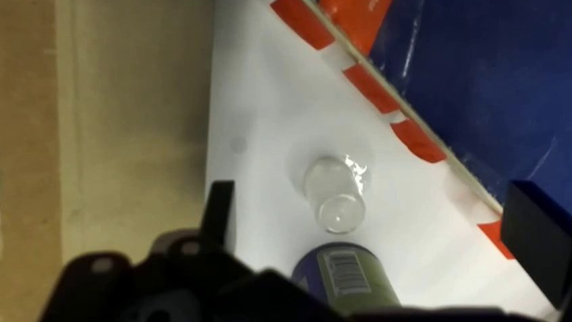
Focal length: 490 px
Query: Compute the depth of the bottle located at (347, 276) in camera coordinates. Measure in mm.
Result: Roughly 240 millimetres.
Query: depth from camera for the spot at (492, 86)
Measure in mm.
Result: Roughly 191 millimetres.
Query: Find the distance between the spot at (19, 174) and the camera. Measure in mm.
Result: Depth: 159 millimetres.
Query: What's the range from the camera to the spot at (425, 289)? Measure in mm.
Result: Its depth is about 276 millimetres.
